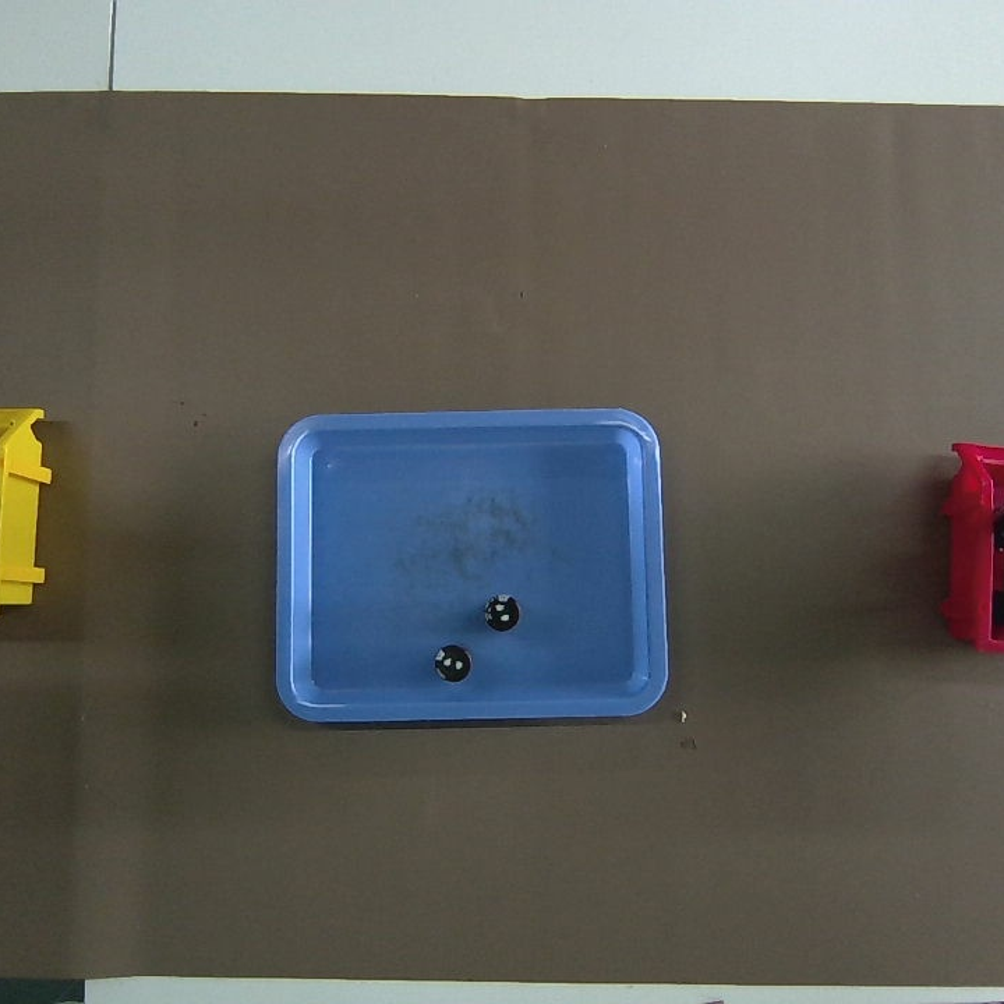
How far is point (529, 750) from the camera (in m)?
0.837
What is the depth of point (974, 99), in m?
0.899
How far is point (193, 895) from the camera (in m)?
0.817
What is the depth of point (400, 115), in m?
0.890
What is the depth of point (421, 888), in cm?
81.6
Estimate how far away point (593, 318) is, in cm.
87.7
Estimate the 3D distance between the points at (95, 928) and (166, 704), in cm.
19.2
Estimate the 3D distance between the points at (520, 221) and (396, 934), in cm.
64.3
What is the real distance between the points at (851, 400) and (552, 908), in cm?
52.2
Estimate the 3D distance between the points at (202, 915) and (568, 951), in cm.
31.3
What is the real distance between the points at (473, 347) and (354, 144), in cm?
22.1
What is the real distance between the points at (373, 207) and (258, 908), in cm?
63.0
